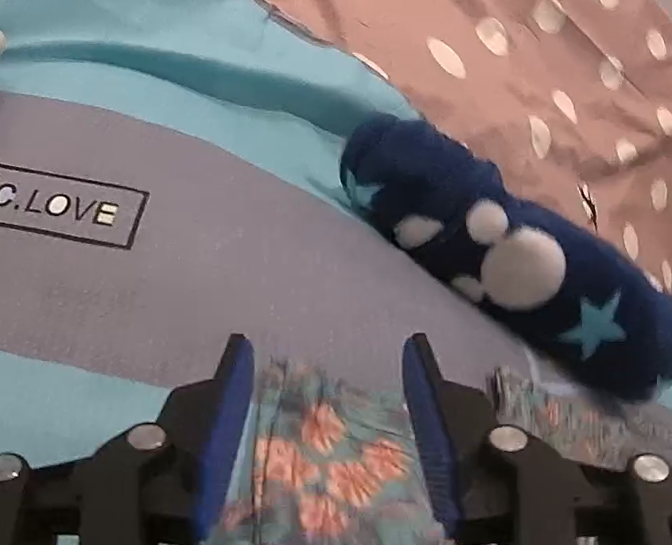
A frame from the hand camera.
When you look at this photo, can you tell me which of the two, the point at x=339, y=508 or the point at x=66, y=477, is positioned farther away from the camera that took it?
The point at x=339, y=508.
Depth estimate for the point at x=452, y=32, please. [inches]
26 inches.
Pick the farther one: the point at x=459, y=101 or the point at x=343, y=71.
The point at x=459, y=101.
